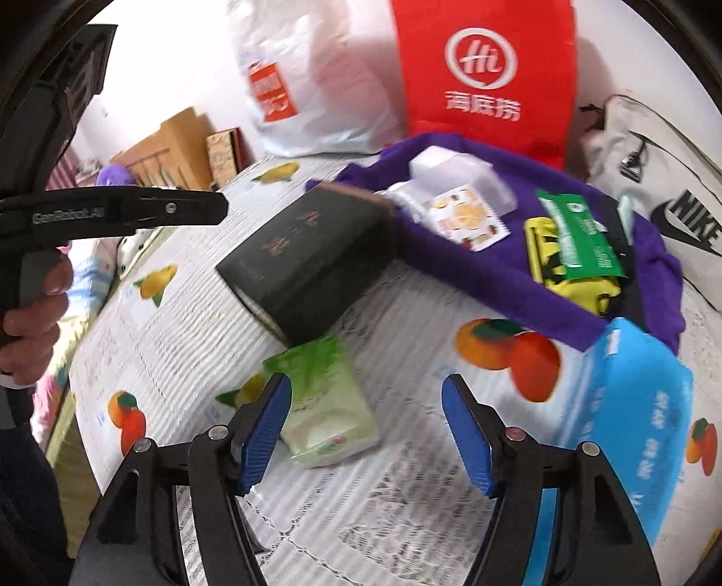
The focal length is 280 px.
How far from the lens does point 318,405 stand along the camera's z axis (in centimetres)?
15.0

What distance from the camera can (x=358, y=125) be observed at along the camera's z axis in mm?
333

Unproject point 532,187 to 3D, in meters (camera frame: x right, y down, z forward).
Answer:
(0.203, -0.147, 0.275)

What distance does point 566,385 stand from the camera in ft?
0.501

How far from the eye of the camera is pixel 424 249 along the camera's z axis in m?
0.208

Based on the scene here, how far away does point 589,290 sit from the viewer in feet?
0.499

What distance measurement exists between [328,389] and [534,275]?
0.176 meters

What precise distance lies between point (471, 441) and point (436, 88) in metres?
0.386

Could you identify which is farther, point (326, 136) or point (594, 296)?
point (326, 136)

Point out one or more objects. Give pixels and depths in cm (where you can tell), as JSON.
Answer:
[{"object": "blue pack", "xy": [632, 415]}, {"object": "pale green tissue pack", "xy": [325, 406], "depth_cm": 14.9}]

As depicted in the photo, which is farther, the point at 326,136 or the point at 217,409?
the point at 326,136

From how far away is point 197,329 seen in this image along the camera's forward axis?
22.8 centimetres

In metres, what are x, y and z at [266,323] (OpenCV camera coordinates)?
(-0.070, 0.012, 0.187)

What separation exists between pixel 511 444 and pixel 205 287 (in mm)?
295

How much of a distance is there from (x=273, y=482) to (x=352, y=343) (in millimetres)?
113

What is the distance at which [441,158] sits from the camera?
27.1 cm

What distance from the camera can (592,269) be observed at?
0.497 ft

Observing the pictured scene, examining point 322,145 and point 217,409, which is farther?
point 322,145
